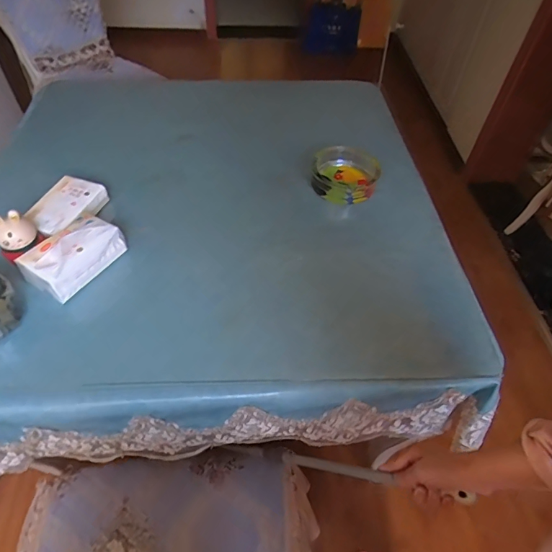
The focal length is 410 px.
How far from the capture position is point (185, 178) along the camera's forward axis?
3.069 ft

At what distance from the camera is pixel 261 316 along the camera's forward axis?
0.766 meters

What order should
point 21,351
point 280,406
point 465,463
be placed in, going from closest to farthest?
point 465,463
point 280,406
point 21,351

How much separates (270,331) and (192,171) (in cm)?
42.0

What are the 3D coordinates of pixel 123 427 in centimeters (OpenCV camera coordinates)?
(-25.1, 25.0, 67.6)

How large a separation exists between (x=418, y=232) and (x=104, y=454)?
0.781 metres

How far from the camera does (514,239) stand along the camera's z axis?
2.271 meters

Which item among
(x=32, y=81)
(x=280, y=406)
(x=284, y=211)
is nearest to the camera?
(x=280, y=406)

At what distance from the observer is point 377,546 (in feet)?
4.272

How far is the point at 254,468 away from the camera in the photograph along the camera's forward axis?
89.4 centimetres

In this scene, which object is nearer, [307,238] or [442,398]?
[442,398]

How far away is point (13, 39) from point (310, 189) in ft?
5.449

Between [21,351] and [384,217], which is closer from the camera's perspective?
[21,351]

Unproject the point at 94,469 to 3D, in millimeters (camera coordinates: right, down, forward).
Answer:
(-391, 416, 882)

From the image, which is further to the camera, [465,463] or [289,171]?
[289,171]

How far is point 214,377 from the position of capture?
0.803 meters

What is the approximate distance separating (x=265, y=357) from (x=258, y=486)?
0.309 meters

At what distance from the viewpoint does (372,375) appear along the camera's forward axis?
743mm

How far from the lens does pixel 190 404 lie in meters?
0.645

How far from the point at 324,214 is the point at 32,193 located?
2.208ft

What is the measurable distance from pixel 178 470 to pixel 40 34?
189.6cm

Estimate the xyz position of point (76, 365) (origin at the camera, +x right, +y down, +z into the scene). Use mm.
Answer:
(-383, 172, 789)

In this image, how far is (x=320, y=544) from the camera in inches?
51.84
